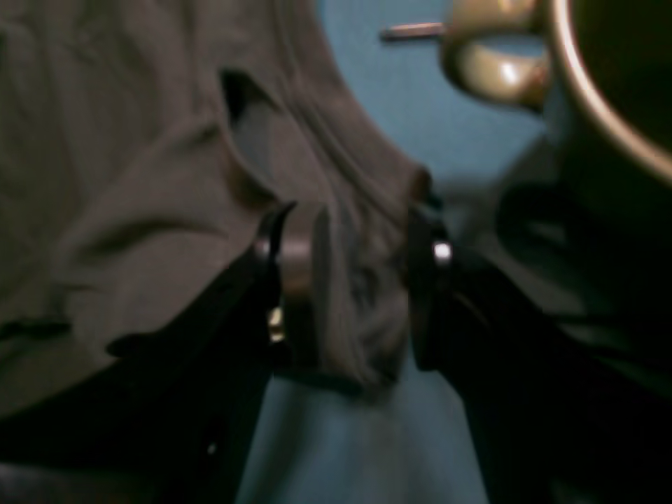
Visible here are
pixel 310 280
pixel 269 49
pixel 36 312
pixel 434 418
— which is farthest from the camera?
pixel 36 312

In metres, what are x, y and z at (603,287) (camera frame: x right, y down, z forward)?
(0.105, 0.014, 0.143)

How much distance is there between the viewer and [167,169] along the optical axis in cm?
21.6

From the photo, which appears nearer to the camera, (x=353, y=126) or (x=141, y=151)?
(x=353, y=126)

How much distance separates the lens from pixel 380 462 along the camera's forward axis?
166 millimetres

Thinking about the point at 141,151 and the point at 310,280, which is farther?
the point at 141,151

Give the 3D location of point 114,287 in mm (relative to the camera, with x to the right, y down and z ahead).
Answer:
(-130, 21, 236)

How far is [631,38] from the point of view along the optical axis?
130 mm

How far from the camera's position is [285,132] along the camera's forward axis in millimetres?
197

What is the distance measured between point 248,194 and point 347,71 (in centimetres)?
7.9

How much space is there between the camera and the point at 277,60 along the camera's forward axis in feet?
0.661

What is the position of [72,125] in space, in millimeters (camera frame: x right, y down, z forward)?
(-170, -82, 262)

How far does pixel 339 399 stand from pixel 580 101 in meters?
0.150

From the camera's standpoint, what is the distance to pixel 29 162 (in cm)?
28.1

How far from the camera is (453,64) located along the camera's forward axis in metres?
0.109

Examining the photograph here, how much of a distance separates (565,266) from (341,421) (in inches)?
4.64

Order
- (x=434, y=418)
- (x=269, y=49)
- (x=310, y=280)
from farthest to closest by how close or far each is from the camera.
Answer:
(x=269, y=49) > (x=434, y=418) > (x=310, y=280)

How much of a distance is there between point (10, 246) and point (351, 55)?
270 mm

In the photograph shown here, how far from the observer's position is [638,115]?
0.141 metres

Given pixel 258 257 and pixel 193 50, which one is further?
pixel 193 50

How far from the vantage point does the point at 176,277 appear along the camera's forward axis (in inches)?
8.51

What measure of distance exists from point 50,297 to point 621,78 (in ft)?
1.053

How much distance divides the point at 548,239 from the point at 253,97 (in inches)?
6.25
